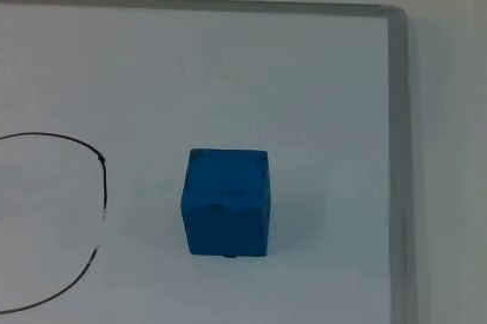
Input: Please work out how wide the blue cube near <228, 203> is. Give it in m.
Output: Roughly 0.054 m.
